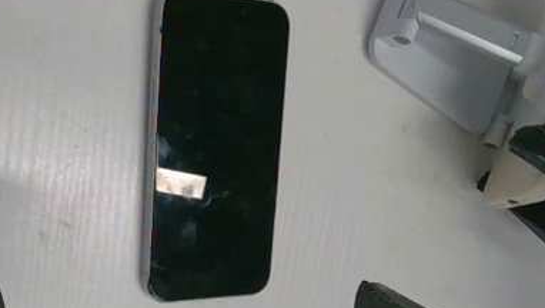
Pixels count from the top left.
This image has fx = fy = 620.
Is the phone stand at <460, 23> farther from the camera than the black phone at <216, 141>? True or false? true
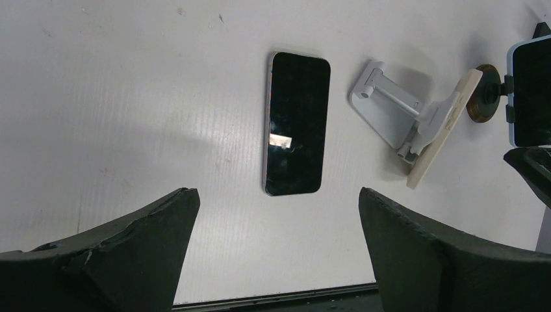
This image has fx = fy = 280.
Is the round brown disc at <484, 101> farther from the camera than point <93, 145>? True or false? true
